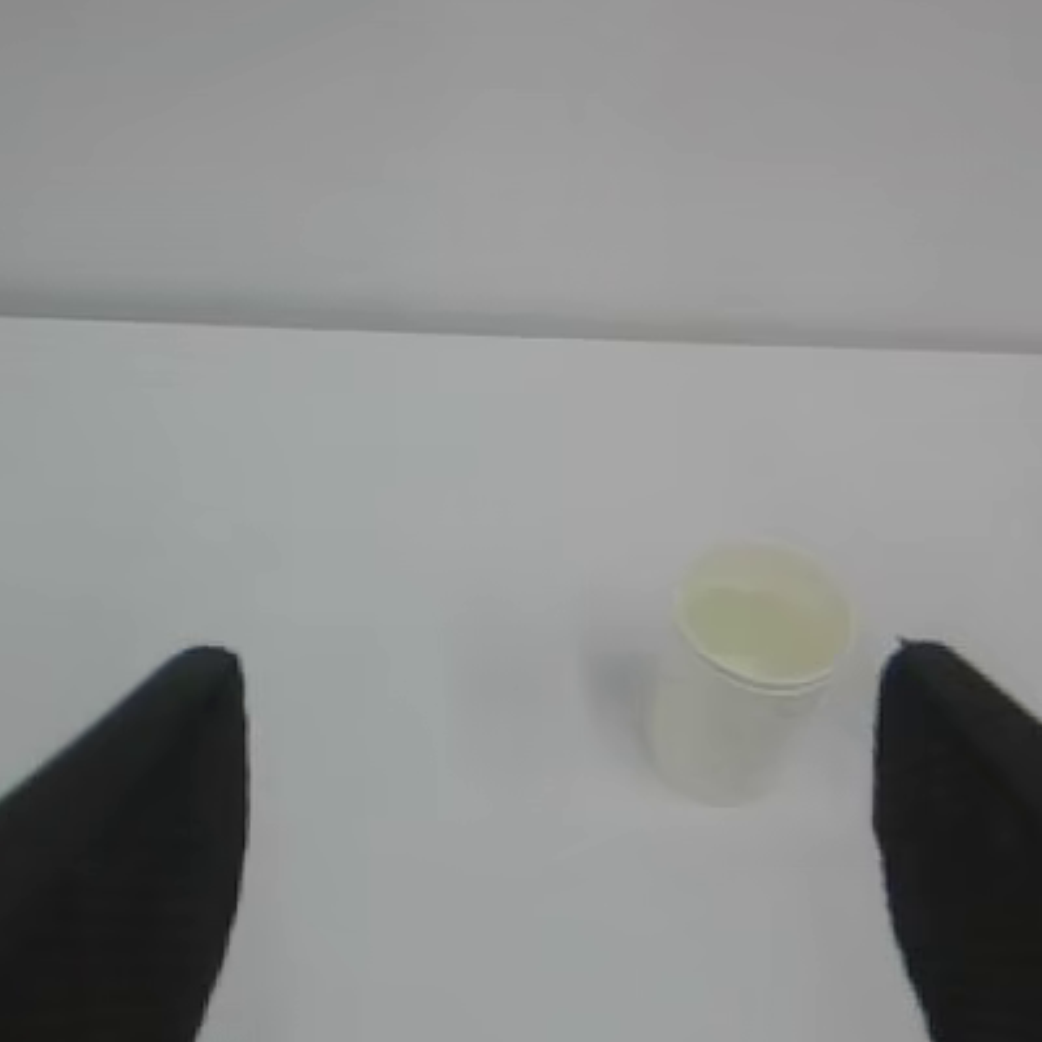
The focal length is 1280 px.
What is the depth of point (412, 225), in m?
0.694
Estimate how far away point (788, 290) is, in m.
0.745
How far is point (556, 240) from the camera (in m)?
0.708
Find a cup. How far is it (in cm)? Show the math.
Pixel: (764, 626)
Edge pixels: (670, 783), (798, 553)
Size in the image = sqrt((798 - 670)**2 + (783 - 553)**2) = 263 px
True size ~ 10.0 cm
Depth = focal length * true size / size in the image = 1280 * 10.0 / 263 = 48.7 cm
